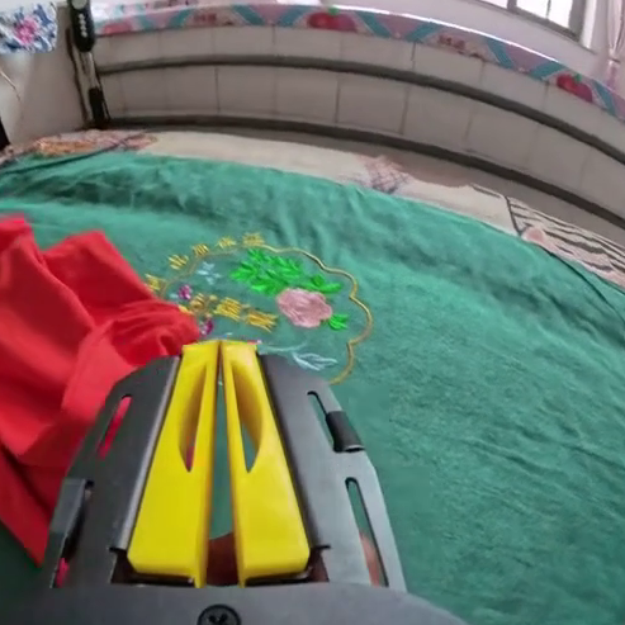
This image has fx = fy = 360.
Which object, the spot at <458, 356> or the spot at <161, 135>, has more distance to the camera? Use a full sentence.
=> Between the spot at <458, 356> and the spot at <161, 135>, the one lying at greater depth is the spot at <161, 135>.
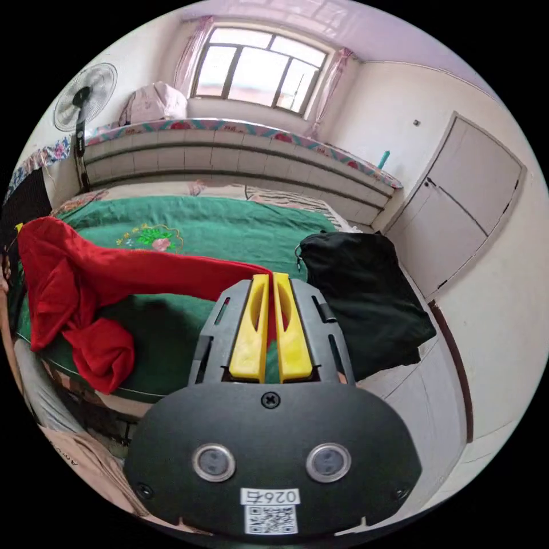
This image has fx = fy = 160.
Which object, the spot at <321, 280> or the spot at <376, 177>, has more distance to the camera? Use a full sentence.
=> Between the spot at <321, 280> and the spot at <376, 177>, the one lying at greater depth is the spot at <376, 177>.
